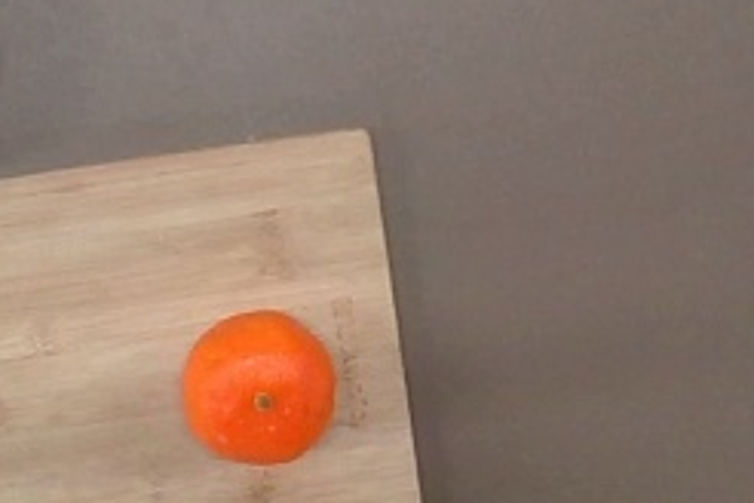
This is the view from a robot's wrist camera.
**Question:** how wide would u say the orange located at [258, 387] is
**Answer:** 7.1cm

**Question:** Next, the distance between the orange located at [258, 387] and the bamboo cutting board located at [75, 280].
**Answer:** 11.7cm

